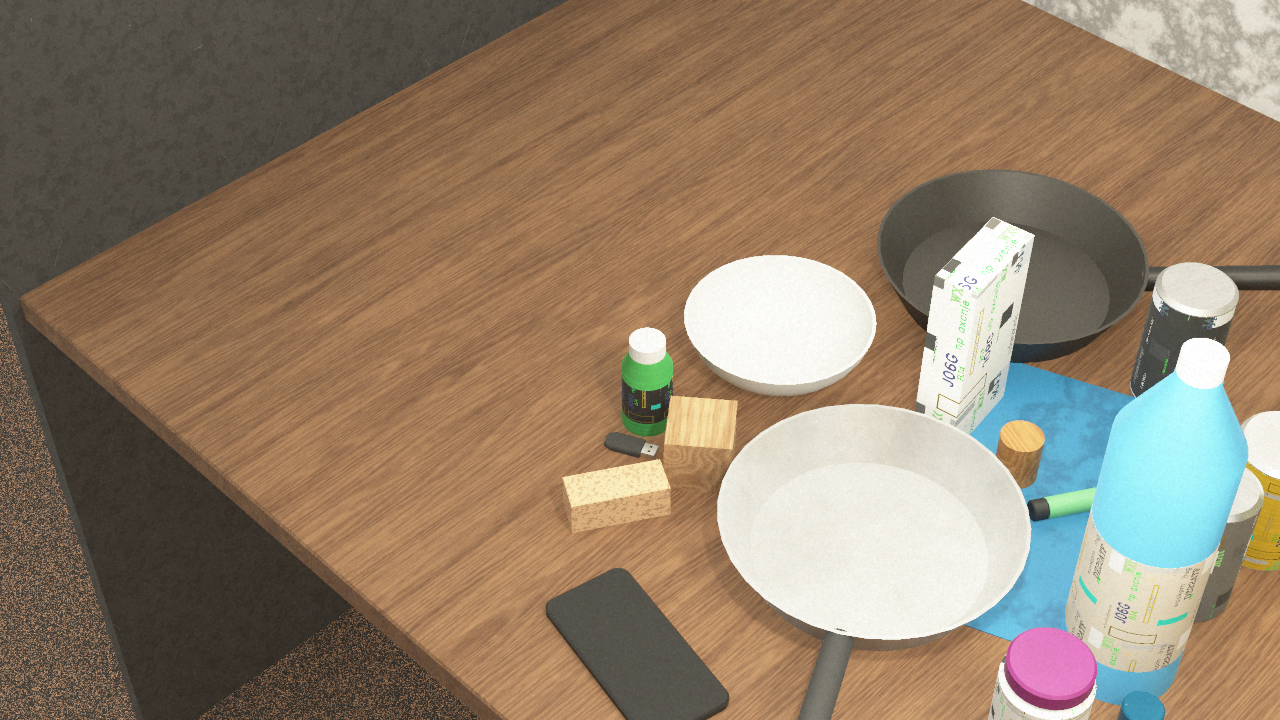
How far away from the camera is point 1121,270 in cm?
164.4

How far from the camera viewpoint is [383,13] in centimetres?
180.9

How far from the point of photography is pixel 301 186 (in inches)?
69.62

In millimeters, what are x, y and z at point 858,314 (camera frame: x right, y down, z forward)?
(190, -40, 1586)

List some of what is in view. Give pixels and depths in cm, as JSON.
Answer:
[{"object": "phone", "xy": [635, 651], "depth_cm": 135.4}, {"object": "plug", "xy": [630, 445], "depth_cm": 150.6}]

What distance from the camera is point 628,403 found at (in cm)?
150.8

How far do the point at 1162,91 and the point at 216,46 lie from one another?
950 mm

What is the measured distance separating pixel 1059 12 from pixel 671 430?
2.630 ft

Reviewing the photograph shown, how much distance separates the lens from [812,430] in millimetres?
1484

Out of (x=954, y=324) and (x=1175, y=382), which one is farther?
(x=954, y=324)

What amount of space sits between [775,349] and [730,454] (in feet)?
0.589

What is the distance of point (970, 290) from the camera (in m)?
1.385

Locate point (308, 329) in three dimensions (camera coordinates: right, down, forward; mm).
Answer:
(-294, -27, 1621)

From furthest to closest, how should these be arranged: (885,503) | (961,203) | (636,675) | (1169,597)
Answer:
(961,203)
(885,503)
(636,675)
(1169,597)

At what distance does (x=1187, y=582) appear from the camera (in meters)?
1.235

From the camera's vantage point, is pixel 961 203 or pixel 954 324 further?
pixel 961 203

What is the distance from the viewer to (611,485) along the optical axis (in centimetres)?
144.2

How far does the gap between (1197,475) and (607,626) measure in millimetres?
451
